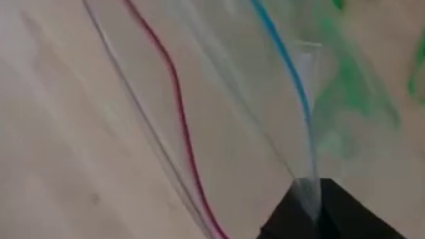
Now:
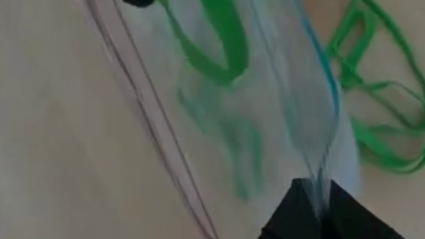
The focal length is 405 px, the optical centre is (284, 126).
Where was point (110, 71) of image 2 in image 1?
[256, 71]
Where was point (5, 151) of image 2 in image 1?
[194, 145]
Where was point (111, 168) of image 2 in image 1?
[271, 146]
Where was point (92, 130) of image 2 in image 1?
[252, 119]
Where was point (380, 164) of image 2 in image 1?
out of view
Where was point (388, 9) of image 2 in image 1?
out of view
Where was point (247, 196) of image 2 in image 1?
[384, 153]
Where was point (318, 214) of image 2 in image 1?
on the gripper
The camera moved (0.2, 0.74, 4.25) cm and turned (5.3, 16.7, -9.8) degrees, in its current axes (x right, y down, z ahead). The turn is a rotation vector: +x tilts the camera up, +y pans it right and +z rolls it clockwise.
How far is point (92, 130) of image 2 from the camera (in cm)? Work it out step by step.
Same point in image 1: (252, 119)
Lens distortion: small
Without the rotation = (252, 119) rotated by (-5.3, -16.7, 9.8) degrees = (126, 141)
Shift in x = 126 - 92 = 34 px
Pixels from centre = 126 - 284 = -158 px
Depth = (focal length × move right - pixels from centre × move ahead) / shift = (405 × 0.2 - (-158) × 4.25) / 34 = (81 - (-671.5)) / 34 = 752.5 / 34 = 22.1 cm
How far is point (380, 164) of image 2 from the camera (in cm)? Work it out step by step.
Same point in image 1: out of view, so can't triangulate
Depth ≈ 21.4 cm
